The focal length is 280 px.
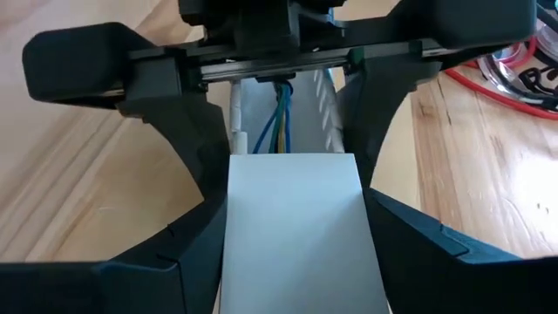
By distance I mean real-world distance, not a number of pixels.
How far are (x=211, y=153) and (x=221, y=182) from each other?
0.014 metres

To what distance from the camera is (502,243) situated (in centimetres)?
15.1

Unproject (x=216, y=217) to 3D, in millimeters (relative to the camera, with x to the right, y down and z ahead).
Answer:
(-18, 17, 80)

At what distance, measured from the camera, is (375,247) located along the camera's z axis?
0.301ft

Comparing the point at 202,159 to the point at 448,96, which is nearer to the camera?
the point at 202,159

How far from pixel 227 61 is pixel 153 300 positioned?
9.5 cm

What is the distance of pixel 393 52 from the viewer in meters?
0.105

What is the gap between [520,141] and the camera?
18.9cm

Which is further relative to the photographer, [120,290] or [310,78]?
[310,78]

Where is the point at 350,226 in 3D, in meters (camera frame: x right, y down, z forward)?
(0.024, 0.023, 0.095)

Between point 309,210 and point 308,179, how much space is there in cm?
1.2

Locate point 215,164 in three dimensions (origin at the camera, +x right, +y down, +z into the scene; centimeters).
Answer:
(-2.7, 0.3, 11.9)

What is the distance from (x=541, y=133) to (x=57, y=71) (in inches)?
10.74

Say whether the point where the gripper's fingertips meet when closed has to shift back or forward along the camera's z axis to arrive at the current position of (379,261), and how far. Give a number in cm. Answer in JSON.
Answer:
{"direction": "back", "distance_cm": 2.0}

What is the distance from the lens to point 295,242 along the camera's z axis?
0.092 m

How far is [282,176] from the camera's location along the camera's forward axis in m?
0.105

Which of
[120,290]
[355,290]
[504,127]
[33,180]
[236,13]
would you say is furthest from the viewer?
[504,127]

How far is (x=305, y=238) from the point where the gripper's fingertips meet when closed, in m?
0.019

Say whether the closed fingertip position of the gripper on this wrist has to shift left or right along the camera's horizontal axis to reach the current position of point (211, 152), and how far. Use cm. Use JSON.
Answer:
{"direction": "left", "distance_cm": 3.9}

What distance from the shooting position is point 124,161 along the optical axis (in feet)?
0.538

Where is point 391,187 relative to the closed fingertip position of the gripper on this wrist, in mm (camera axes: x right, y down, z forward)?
(55, -1, 56)

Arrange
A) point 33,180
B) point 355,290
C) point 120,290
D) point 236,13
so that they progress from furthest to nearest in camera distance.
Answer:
point 33,180
point 236,13
point 355,290
point 120,290

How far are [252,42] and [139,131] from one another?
11.0 centimetres

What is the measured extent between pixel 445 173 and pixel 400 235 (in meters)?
0.118

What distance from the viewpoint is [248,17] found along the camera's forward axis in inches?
4.04

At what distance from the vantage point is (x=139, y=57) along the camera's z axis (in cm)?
9.9

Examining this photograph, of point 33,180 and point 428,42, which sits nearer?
point 428,42
